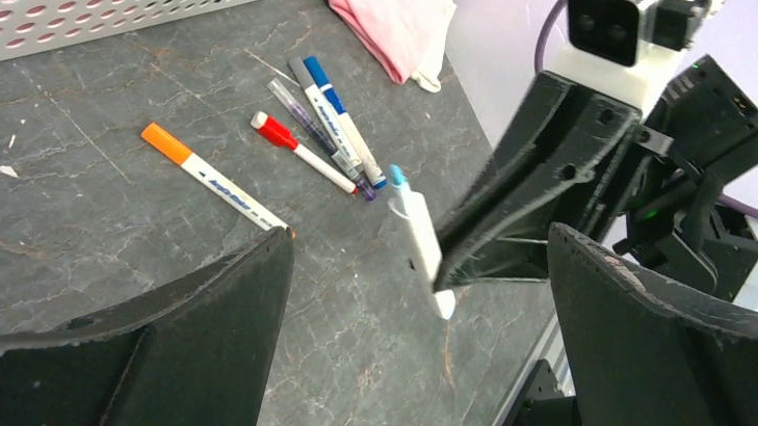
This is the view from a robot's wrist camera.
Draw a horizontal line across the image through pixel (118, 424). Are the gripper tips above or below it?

Above

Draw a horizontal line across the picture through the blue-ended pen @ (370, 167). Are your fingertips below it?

Yes

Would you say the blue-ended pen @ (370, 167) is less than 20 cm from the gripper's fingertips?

No

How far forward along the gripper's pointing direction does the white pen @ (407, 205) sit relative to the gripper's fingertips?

0.6 in

